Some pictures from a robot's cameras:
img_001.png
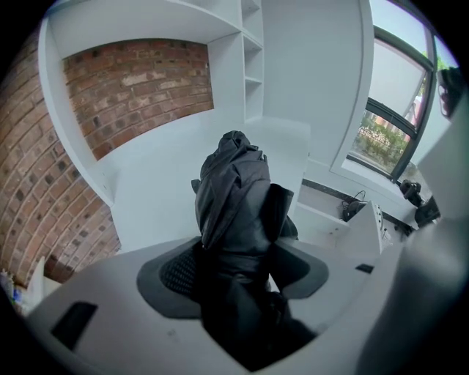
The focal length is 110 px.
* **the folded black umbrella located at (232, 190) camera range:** 8.7 cm
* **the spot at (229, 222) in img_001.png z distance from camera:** 8.2 cm
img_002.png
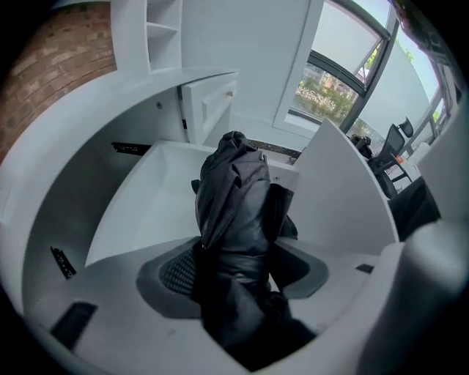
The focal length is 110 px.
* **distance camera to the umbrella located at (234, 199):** 8.5 cm
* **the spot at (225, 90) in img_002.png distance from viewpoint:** 33.0 cm
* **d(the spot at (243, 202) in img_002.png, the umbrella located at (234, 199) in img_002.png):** 0.7 cm
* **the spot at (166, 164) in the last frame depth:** 23.1 cm
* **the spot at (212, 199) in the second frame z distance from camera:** 9.0 cm
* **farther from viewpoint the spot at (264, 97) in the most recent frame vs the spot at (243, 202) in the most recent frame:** the spot at (264, 97) in the most recent frame
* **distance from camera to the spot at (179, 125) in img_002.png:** 18.9 cm
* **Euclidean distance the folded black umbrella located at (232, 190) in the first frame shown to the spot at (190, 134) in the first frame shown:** 52.6 cm
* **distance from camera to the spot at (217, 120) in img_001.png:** 66.7 cm
